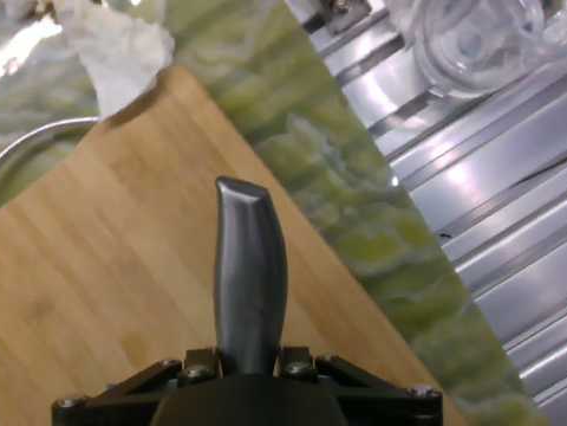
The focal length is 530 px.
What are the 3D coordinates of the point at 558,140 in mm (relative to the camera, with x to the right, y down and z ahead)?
(174, -46, 349)

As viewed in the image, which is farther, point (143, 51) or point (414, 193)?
point (414, 193)

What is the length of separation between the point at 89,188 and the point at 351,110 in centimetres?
17.4

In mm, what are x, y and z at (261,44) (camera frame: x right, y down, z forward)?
(-14, -109, 345)

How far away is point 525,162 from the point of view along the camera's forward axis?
35.0cm

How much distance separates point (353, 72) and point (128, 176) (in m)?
0.159

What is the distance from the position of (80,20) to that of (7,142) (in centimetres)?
9.4

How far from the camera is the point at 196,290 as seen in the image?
1.085 ft

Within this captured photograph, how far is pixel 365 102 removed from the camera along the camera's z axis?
1.142 feet

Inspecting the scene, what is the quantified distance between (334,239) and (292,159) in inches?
2.32

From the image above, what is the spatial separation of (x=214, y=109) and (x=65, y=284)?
0.471 feet

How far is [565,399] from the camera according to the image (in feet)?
1.159

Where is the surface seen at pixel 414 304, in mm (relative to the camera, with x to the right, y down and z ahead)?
(84, 59, 349)

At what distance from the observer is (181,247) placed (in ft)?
1.083

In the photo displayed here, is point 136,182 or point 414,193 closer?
point 136,182

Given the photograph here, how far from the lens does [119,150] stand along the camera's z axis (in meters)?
0.328

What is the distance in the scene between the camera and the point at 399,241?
34.9 cm

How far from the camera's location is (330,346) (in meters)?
0.333

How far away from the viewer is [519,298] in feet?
1.154

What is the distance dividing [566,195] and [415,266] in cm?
10.5
